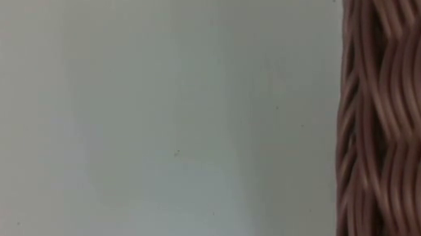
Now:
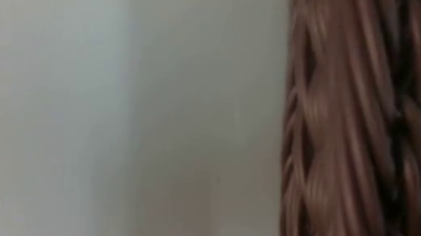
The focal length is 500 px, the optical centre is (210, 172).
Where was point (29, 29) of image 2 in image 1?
out of view
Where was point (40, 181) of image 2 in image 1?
out of view
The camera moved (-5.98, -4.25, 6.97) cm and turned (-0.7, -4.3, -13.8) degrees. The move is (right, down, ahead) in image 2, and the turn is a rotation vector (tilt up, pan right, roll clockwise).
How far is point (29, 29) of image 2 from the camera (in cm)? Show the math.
Same point in image 1: out of view, so can't triangulate
Estimated depth ≈ 13.3 cm
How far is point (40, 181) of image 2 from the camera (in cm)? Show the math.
Same point in image 1: out of view, so can't triangulate
Estimated depth ≈ 13.8 cm
